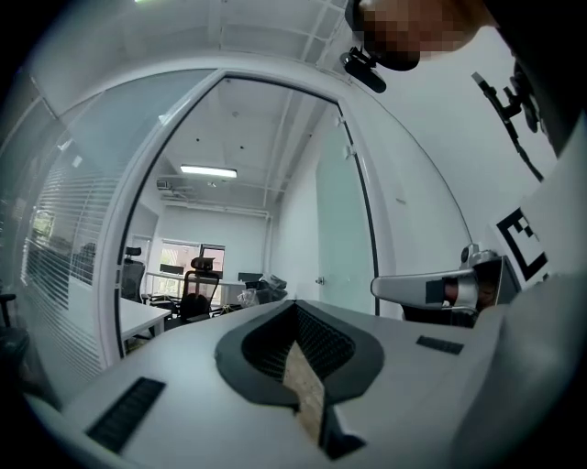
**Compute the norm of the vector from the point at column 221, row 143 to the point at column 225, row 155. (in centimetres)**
38.5 cm

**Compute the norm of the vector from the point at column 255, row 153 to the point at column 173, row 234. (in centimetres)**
360.3 cm

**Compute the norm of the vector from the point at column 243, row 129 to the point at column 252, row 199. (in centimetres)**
240.9 cm

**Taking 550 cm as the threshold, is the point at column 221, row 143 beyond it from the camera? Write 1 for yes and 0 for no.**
0

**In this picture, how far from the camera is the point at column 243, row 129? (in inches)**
92.5 in

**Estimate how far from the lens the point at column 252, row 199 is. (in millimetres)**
4530 mm

